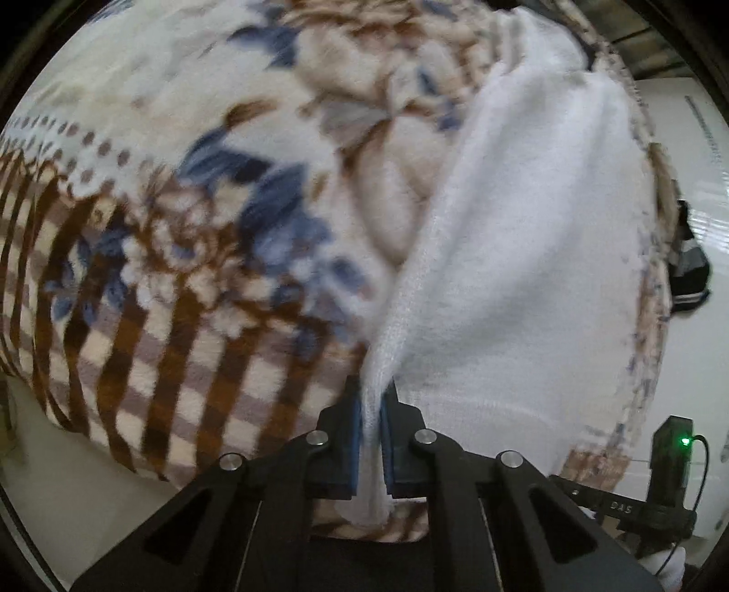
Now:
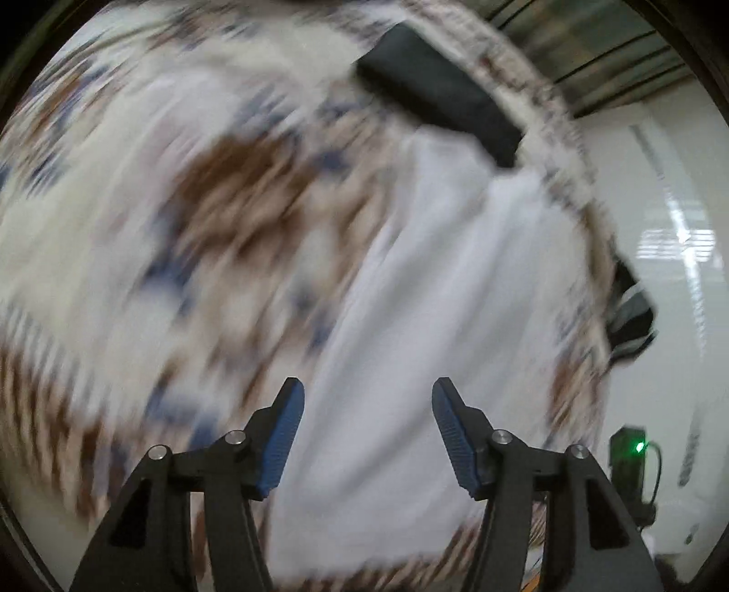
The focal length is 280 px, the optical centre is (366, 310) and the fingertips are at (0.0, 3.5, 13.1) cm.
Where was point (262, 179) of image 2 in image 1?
[375, 1]
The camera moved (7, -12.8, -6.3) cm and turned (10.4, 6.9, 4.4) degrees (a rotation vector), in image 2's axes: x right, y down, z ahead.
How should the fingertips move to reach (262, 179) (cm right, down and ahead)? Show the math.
Same point in image 1: (375, 1)
Lens distortion: too large to triangulate
Depth by eye ≈ 23.9 cm
Right of the camera ≈ -10.2 cm
Down from the camera ≈ -12.9 cm
Offset = (right, down, depth) − fingertips = (-10.2, -12.9, 23.9) − (0.0, 3.5, 13.1) = (-10.2, -16.4, 10.8) cm
Between the fingers? no
